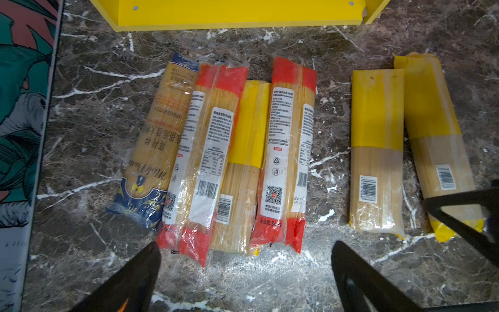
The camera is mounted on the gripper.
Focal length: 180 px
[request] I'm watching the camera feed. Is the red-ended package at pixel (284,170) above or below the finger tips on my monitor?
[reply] Above.
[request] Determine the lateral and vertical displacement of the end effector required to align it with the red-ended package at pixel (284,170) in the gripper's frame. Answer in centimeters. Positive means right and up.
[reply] 5.9, -5.3
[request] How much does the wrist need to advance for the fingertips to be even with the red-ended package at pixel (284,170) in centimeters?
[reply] 15.7
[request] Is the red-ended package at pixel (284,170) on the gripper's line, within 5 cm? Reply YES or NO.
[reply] NO.
